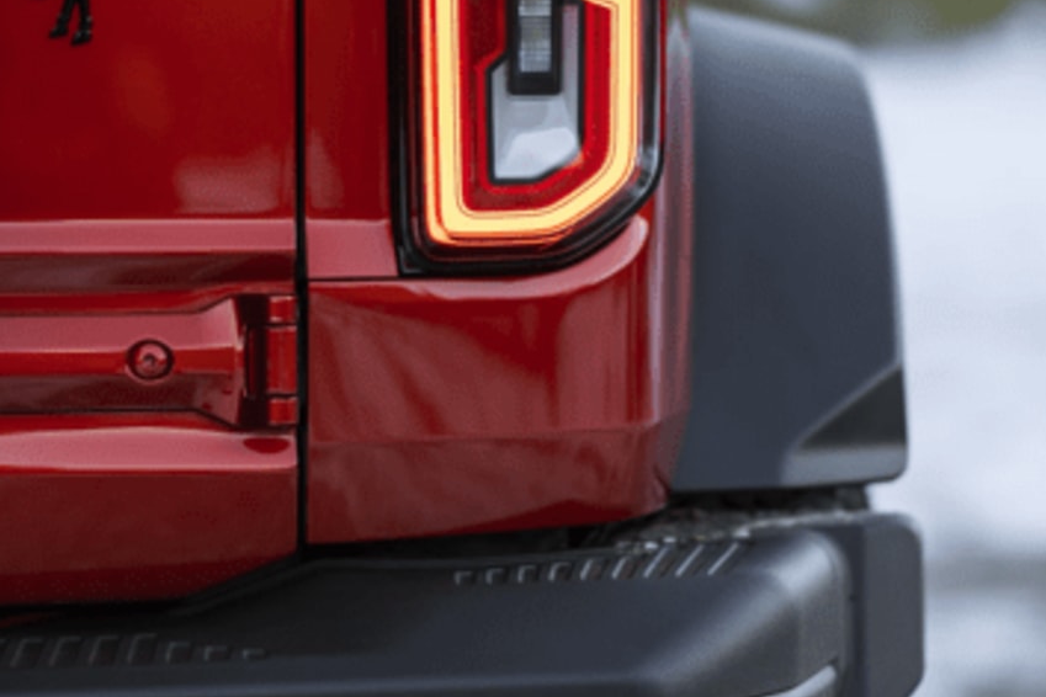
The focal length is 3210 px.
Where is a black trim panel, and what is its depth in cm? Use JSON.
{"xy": [787, 267], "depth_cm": 220.1}
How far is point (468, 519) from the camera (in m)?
1.980
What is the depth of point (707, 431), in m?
2.130
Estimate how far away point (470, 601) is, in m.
1.928
